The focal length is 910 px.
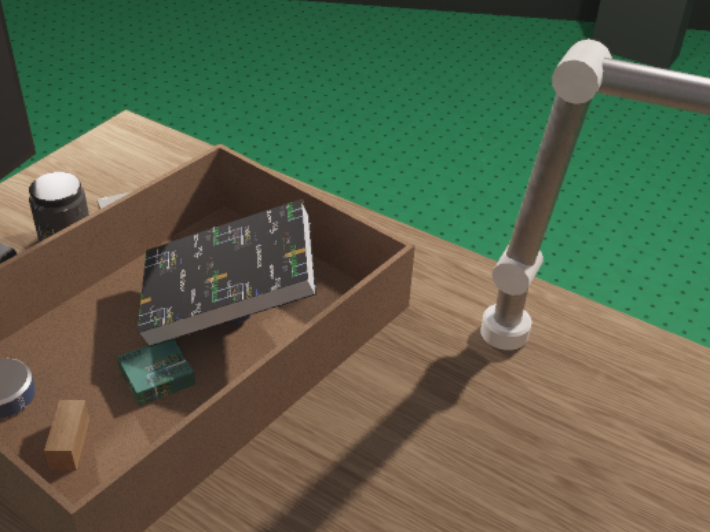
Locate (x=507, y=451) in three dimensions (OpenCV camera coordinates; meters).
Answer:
(0.198, 0.242, 1.179)

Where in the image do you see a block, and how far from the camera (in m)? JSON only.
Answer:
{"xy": [66, 435], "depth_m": 1.125}

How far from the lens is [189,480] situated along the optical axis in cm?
110.2

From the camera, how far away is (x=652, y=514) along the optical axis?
1111 millimetres

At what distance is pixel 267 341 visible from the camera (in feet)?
4.314

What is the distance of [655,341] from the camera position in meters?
1.346

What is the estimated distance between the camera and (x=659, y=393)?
126.5 cm

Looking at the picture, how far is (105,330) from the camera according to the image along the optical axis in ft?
4.335

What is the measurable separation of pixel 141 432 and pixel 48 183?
46.2 cm

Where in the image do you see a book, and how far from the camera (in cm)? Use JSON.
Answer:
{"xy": [227, 274], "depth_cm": 126.2}

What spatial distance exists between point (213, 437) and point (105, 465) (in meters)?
0.151

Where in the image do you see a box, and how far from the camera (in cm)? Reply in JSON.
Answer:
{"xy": [156, 371], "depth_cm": 122.6}

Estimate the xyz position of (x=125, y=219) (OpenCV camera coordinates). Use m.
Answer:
(-0.349, -0.071, 1.390)

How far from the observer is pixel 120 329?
132.5 centimetres

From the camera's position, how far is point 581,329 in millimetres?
1361
